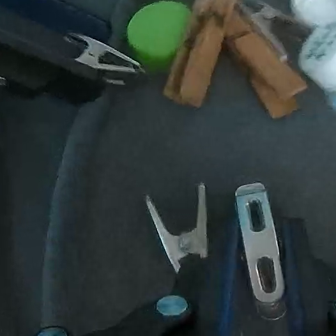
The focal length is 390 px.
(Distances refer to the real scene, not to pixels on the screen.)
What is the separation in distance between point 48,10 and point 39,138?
0.05 m

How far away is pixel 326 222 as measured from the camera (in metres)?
0.12

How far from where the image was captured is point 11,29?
12.7cm

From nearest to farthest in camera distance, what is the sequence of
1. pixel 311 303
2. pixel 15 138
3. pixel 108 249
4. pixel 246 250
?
1. pixel 311 303
2. pixel 246 250
3. pixel 108 249
4. pixel 15 138

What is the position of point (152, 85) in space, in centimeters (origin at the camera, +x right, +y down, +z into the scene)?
(-0.6, -3.2, 15.1)

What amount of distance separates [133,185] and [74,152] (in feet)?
0.09

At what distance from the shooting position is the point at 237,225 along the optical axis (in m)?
0.12

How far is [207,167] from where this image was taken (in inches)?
5.36

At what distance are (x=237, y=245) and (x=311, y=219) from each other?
32mm

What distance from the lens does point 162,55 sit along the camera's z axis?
14.7 centimetres

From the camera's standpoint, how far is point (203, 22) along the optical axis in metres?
0.14

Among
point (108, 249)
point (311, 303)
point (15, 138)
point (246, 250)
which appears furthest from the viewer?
point (15, 138)

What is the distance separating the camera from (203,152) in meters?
0.14

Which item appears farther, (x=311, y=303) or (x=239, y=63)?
(x=239, y=63)

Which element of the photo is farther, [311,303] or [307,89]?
[307,89]

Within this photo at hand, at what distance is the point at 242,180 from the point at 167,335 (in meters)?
0.07

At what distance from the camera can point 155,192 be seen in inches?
5.35

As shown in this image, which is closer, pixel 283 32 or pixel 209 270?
pixel 209 270

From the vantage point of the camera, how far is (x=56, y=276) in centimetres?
12.8

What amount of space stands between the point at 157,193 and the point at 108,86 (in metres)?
0.05

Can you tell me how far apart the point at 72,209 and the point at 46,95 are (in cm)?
5.1

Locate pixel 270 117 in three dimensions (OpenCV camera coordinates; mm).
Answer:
(37, -19, 139)

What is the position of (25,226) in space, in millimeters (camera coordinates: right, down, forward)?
(-53, 22, 137)
